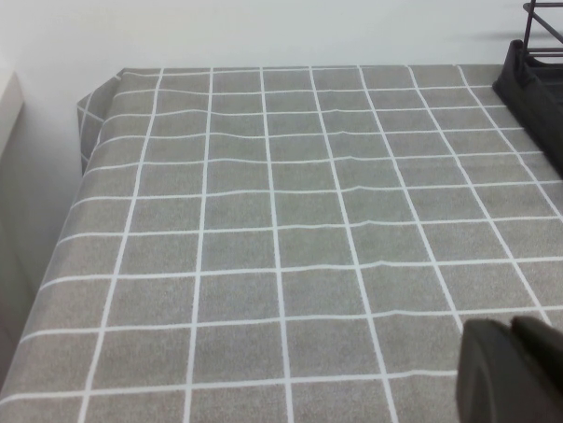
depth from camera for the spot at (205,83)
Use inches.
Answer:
21.6 in.
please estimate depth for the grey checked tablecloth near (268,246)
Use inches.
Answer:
14.5 in.
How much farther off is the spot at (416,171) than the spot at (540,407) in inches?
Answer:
14.1 in.
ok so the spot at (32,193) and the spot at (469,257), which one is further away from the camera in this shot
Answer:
The spot at (32,193).
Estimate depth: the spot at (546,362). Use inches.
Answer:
3.6 in.
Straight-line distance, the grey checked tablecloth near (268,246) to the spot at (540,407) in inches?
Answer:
11.6 in.
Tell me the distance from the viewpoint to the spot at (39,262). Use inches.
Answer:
28.1 in.
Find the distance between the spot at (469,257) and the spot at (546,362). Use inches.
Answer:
11.0 in.
